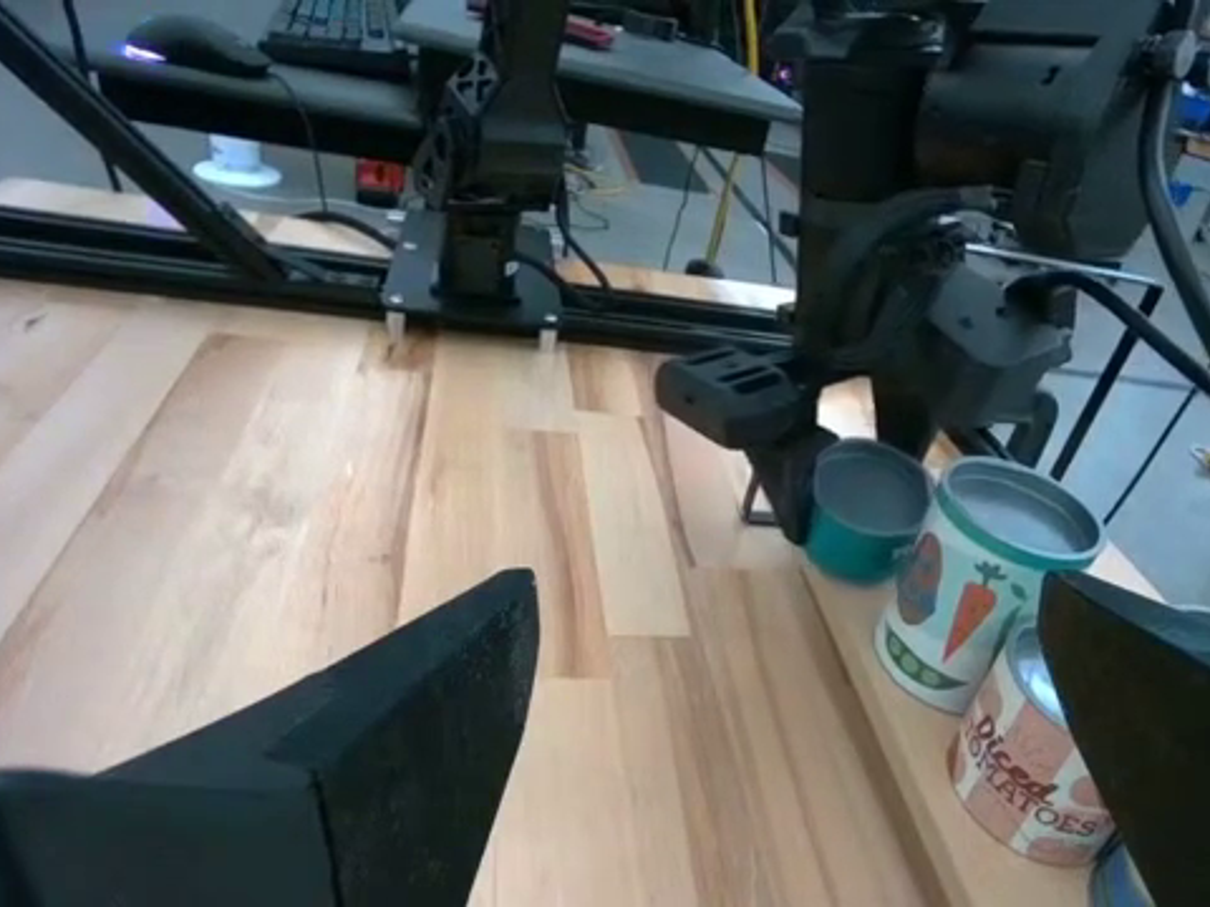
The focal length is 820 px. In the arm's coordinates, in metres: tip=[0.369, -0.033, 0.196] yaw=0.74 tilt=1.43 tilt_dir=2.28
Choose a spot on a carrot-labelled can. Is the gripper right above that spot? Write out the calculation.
Carrot-labelled can: pixel (979, 585)
Where the gripper would land: below the image
Gap right in the image ≈ 0.106 m
Gap up in the image ≈ 0.150 m
Image right, in the arm's axes = (cos(yaw), sin(yaw)) = (cos(0.74), sin(0.74)) = (0.738, 0.674)
Image up, in the arm's axes = (-sin(yaw), cos(yaw)) = (-0.674, 0.738)
Move = gap right * image right + gap up * image up = 0.106 * (0.738, 0.674) + 0.150 * (-0.674, 0.738) = (-0.023, 0.182) m
Target = tip + move = (0.369, -0.033) + (-0.023, 0.182) = (0.346, 0.149) m
Length of the move = sqrt((-0.023)^2 + 0.182^2) = 0.183 m
Lined up (within 0.02 m)? 0.183 >= 0.02, so no
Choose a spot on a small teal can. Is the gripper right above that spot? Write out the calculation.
Small teal can: pixel (865, 507)
Where the gripper would land: below the image
Gap right in the image ≈ 0.084 m
Gap up in the image ≈ 0.236 m
Image right, in the arm's axes = (cos(yaw), sin(yaw)) = (cos(0.74), sin(0.74)) = (0.738, 0.674)
Image up, in the arm's axes = (-sin(yaw), cos(yaw)) = (-0.674, 0.738)
Move = gap right * image right + gap up * image up = 0.084 * (0.738, 0.674) + 0.236 * (-0.674, 0.738) = (-0.097, 0.231) m
Target = tip + move = (0.369, -0.033) + (-0.097, 0.231) = (0.272, 0.198) m
Length of the move = sqrt((-0.097)^2 + 0.231^2) = 0.251 m
Lined up (within 0.02 m)? 0.251 >= 0.02, so no
